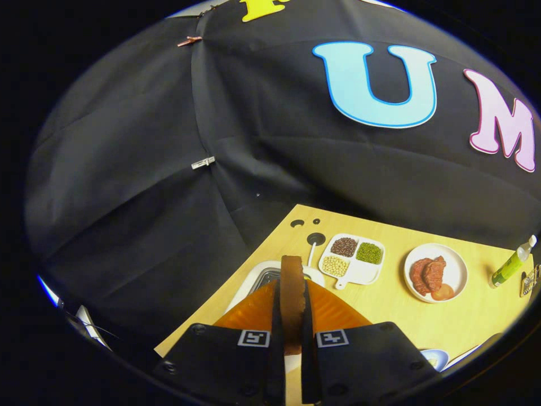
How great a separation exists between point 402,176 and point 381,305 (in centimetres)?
39.5

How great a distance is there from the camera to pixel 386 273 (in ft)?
1.147

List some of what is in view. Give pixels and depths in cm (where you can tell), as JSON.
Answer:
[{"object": "blue-rimmed dish", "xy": [435, 358]}, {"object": "white toaster", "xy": [258, 277], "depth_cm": 25.5}, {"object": "white divided tray", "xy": [353, 260], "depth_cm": 39.5}, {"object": "white plate", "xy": [435, 273], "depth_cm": 26.8}, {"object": "green bottle", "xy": [511, 263]}, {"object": "wooden table", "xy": [392, 304], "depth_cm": 27.4}]

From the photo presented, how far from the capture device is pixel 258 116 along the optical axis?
575mm

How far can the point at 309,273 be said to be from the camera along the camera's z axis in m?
0.242

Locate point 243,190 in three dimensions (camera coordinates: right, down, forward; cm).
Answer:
(-12.0, -6.1, 80.0)

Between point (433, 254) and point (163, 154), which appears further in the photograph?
point (163, 154)

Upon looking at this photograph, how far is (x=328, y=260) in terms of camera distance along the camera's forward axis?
1.362ft

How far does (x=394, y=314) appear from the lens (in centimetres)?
25.0

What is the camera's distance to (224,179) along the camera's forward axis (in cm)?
76.1

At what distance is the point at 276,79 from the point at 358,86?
0.830 feet

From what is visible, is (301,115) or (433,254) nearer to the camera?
(433,254)

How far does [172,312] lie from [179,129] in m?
0.850

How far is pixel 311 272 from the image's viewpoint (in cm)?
24.4

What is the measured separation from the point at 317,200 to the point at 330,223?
13.4 centimetres

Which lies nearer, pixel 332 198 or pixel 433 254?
pixel 433 254

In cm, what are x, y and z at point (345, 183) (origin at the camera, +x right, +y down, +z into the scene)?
(23.6, -7.3, 54.8)

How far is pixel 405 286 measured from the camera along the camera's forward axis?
0.989 ft
